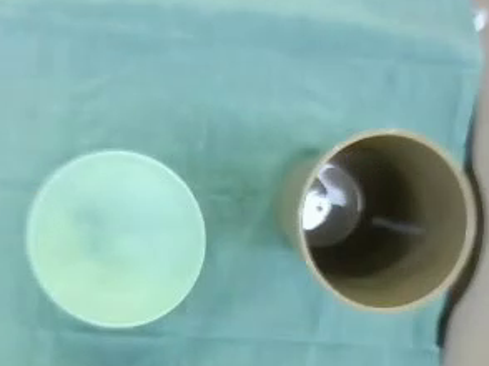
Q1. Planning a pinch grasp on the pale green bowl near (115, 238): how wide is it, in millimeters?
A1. The pale green bowl near (115, 238): about 117 mm.

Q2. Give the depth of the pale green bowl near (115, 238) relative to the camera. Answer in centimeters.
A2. Approximately 39.7 cm.

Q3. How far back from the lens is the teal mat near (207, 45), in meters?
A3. Maybe 0.403 m.

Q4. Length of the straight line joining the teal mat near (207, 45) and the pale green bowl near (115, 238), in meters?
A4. They're about 0.148 m apart.

